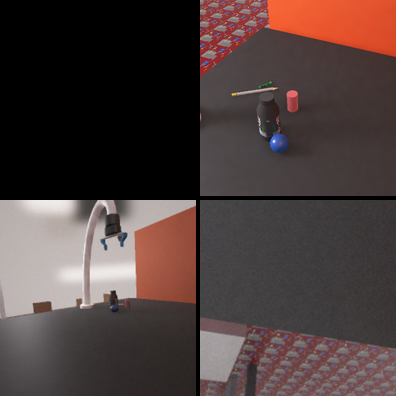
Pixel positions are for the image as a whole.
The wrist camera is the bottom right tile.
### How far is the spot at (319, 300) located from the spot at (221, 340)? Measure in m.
about 1.261 m

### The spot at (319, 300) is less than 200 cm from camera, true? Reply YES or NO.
YES

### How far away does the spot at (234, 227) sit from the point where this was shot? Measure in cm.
about 47.9 cm

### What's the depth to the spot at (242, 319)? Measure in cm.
about 73.4 cm

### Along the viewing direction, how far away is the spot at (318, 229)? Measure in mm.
about 491 mm

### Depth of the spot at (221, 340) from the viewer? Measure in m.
about 1.775 m

